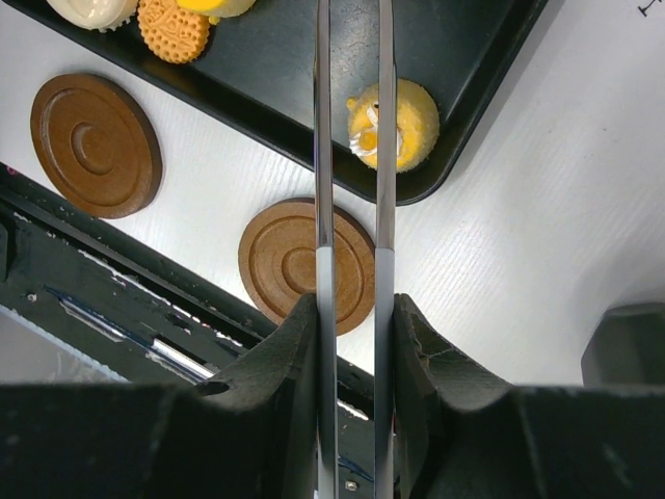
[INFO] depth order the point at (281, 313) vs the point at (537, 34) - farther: The point at (281, 313).
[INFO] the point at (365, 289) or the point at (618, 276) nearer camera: The point at (618, 276).
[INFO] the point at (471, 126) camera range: 24 centimeters.
